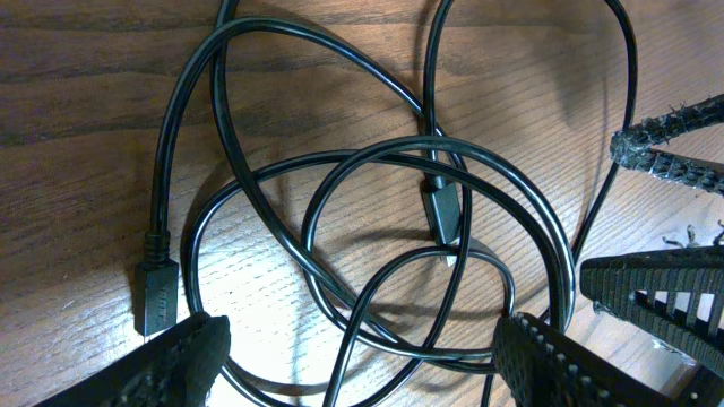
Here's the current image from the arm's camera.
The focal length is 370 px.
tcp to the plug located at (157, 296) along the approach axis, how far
The plug located at (157, 296): 1.5 centimetres.
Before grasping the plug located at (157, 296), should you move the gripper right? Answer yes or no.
no
